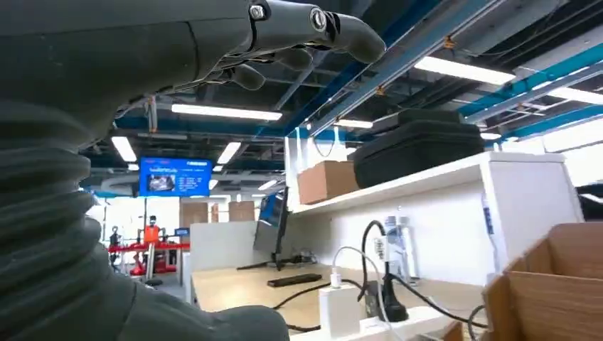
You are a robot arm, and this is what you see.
The distance from the camera to the spot at pixel (518, 269) is 0.215 metres.
Looking through the camera, the spot at pixel (545, 243) is about 0.230 metres away.
The camera is separated from the spot at pixel (294, 258) by 1.494 metres.
The 3D distance between the spot at pixel (294, 258) and the spot at pixel (545, 243) comes to 1.333 metres.
Judging by eye, the spot at pixel (546, 157) is 0.532 metres from the camera.
